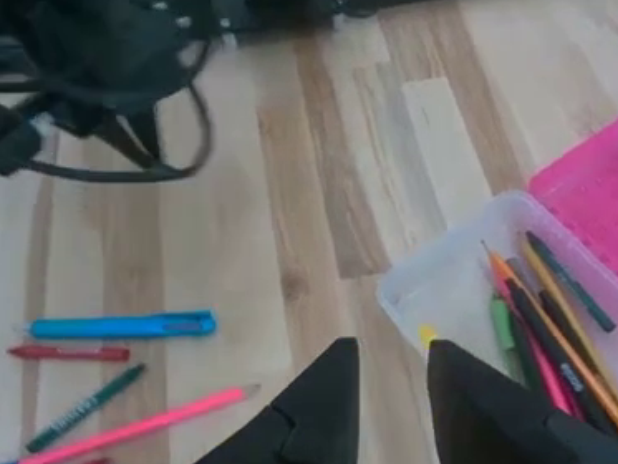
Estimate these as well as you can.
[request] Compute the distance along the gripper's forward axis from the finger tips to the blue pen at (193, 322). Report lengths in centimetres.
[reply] About 24.4 cm.
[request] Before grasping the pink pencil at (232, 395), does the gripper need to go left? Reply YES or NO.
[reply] YES.
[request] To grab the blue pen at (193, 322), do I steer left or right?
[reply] Left.
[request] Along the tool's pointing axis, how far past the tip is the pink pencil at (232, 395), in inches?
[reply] About 8.3 in.
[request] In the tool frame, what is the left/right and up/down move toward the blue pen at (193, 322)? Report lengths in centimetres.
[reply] Left: 11.5 cm, down: 11.3 cm.
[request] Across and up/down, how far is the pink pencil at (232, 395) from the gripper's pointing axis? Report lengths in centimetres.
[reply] Left: 8.4 cm, down: 15.0 cm.
